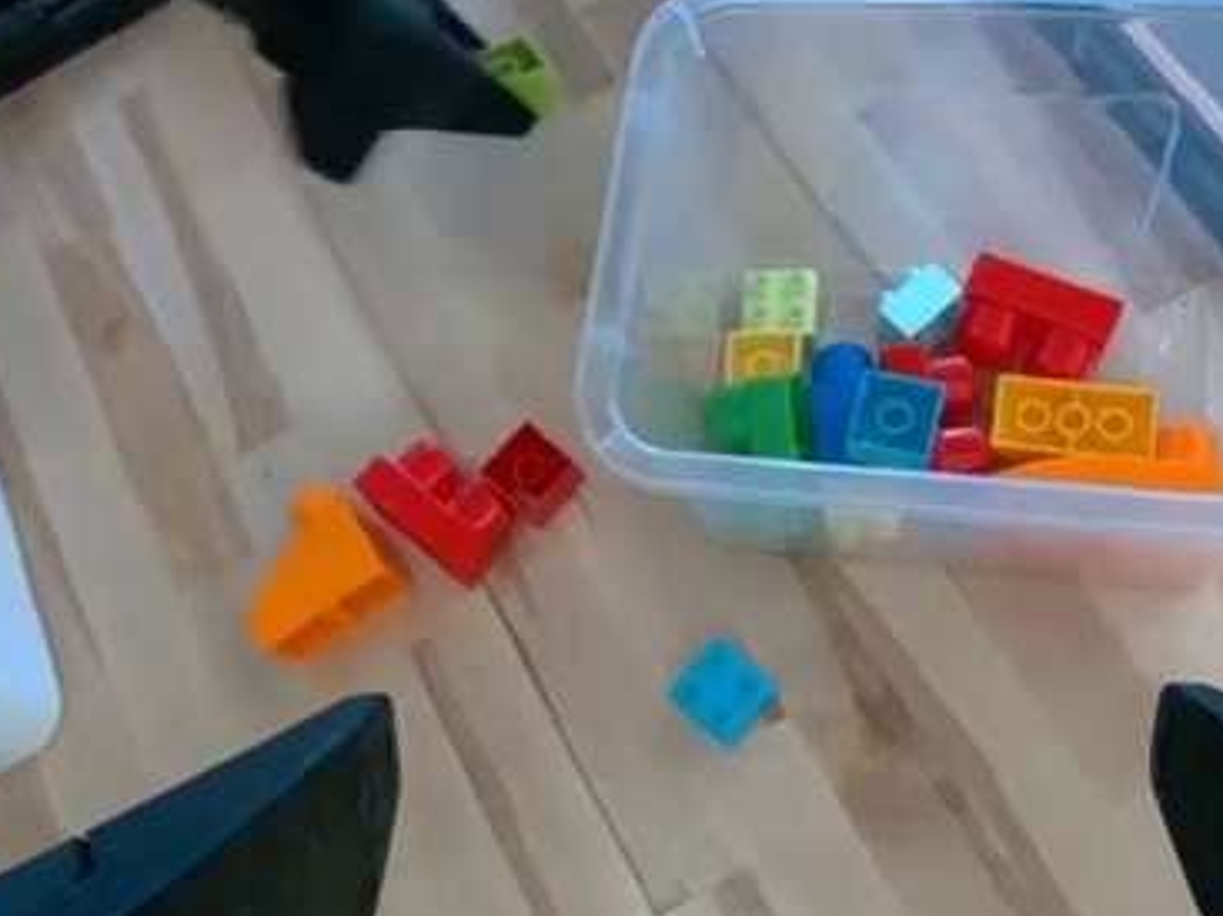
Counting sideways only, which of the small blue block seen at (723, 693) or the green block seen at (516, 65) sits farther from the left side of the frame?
The small blue block
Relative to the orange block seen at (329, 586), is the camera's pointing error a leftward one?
No
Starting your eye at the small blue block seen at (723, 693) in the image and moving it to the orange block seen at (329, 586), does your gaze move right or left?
Left
